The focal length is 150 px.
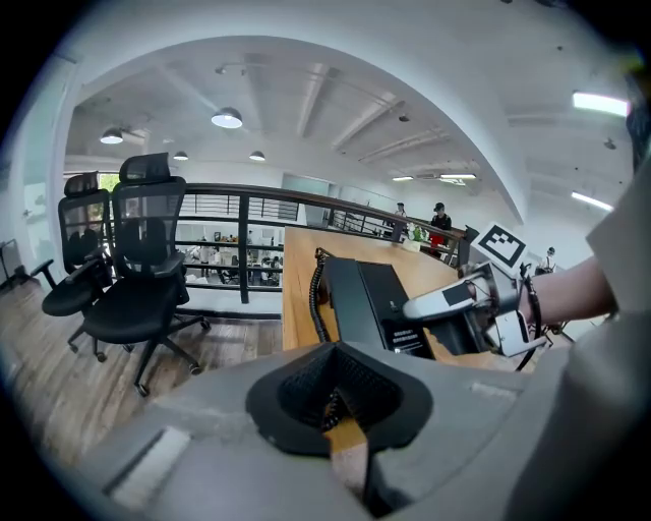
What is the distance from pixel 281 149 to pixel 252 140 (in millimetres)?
1032

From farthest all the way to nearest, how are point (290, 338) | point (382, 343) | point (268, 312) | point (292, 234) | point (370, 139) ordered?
point (370, 139) → point (268, 312) → point (292, 234) → point (290, 338) → point (382, 343)

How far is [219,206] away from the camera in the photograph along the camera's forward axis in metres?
4.844

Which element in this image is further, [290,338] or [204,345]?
[204,345]

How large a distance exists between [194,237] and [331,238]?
229.39 inches

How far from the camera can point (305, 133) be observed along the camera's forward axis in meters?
4.230

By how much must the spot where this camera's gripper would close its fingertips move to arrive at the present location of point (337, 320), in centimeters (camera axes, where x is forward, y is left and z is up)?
(4.7, -0.3, -0.7)

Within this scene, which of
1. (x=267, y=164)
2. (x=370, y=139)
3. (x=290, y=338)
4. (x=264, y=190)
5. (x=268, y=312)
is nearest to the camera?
(x=290, y=338)

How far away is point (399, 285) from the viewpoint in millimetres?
219

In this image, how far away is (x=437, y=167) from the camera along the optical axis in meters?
3.680

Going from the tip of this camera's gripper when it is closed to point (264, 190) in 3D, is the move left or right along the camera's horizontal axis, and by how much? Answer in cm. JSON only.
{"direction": "left", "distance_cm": 39.7}

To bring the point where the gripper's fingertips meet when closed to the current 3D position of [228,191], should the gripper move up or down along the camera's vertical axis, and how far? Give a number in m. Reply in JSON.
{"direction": "up", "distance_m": 0.497}

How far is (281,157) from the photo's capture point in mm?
4644

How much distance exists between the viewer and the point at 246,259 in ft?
3.421

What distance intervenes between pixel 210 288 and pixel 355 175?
605.0 cm

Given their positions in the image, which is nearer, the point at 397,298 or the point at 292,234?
the point at 397,298

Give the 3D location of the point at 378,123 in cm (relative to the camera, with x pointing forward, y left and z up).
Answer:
(296.5, -130.6, 350.1)

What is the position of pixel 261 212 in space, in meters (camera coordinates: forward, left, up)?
(5.143, 2.331, 1.828)

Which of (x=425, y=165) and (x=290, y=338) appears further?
(x=425, y=165)

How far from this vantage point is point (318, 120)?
11.241 ft

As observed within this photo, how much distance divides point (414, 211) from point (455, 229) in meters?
1.751

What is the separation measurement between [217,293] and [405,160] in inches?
242.75

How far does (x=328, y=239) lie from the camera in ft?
2.538

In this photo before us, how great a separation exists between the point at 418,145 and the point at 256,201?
17.357ft

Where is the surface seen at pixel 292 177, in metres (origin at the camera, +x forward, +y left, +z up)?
(5.421, 1.326, 3.302)

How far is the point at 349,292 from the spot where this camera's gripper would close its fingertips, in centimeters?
7.8

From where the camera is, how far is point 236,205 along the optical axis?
16.316 ft
